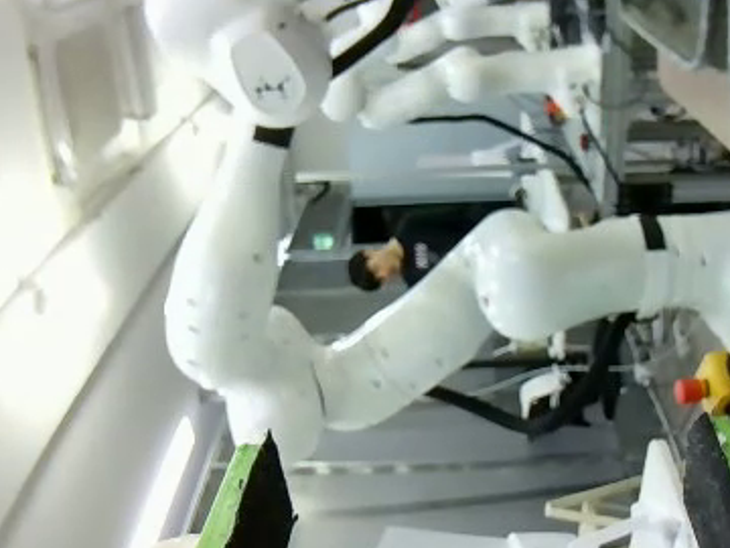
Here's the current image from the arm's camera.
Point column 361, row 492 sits 12.5 feet from the camera.
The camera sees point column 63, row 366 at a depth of 8.4 feet.
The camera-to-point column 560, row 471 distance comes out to 12.3 feet.
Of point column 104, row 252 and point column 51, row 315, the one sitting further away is point column 104, row 252.
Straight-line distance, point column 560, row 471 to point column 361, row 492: 3.5 feet.
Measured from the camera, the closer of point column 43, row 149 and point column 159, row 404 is point column 43, row 149.
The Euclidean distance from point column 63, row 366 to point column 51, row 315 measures 0.6 feet.
